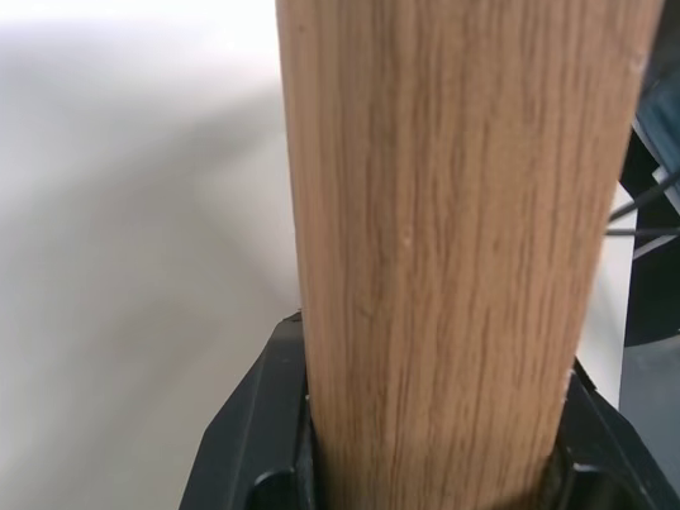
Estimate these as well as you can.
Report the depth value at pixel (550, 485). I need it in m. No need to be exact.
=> 0.06
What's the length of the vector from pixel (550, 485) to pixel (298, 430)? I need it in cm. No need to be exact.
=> 3
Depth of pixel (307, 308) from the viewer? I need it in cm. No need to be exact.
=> 6
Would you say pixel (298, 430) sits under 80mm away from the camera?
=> Yes.
